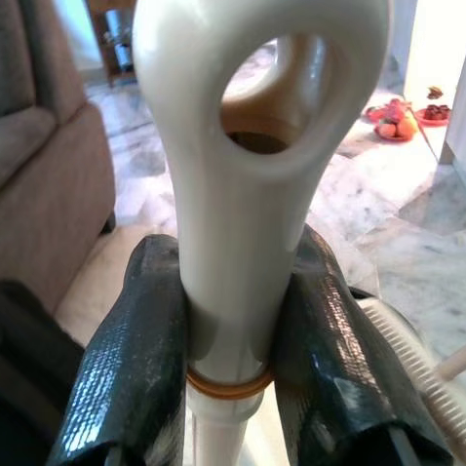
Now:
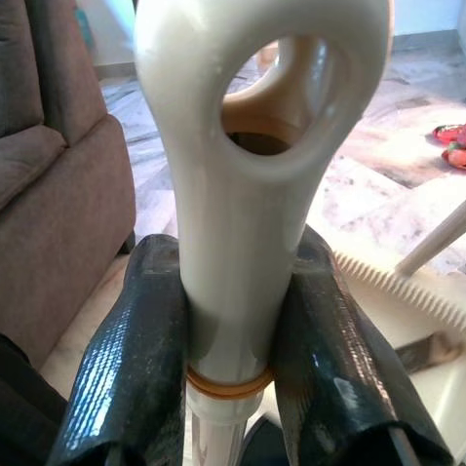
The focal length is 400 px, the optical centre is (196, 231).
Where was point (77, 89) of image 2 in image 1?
[63, 76]
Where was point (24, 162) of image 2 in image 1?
[26, 136]
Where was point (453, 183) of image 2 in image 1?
[384, 151]
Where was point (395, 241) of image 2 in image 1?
[341, 199]
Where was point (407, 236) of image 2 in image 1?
[351, 194]
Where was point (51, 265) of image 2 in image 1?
[53, 228]
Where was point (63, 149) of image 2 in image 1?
[56, 127]
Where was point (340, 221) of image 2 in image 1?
hidden
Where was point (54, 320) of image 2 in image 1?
[57, 280]
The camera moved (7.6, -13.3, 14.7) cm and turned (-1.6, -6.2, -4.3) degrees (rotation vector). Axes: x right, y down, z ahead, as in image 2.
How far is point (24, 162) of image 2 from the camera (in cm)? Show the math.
Same point in image 1: (26, 136)
Lens distortion: small
With the camera's turn undone = (26, 136) rotated by (1.6, 6.2, 4.3) degrees = (82, 117)
Disparity in x = 82 - 24 = 58 px
Pixels from centre = 82 - 196 = -114 px
Depth = (focal length * move right - pixels from centre * move ahead) / disparity = (400 * 7.6 - (-114) * 14.7) / 58 = (3040 - (-1675.8)) / 58 = 4715.8 / 58 = 81.3 cm
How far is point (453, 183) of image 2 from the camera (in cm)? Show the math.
Same point in image 1: (384, 151)
Lens distortion: small
With the camera's turn undone = (384, 151) rotated by (1.6, 6.2, 4.3) degrees = (448, 151)
Disparity in y = 151 - 183 = -32 px
Pixels from centre = 151 - 231 = -80 px
Depth = (focal length * move down - pixels from centre * move ahead) / disparity = (400 * (-13.3) - (-80) * 14.7) / (-32) = (-5320 - (-1176)) / (-32) = -4144 / (-32) = 129.5 cm
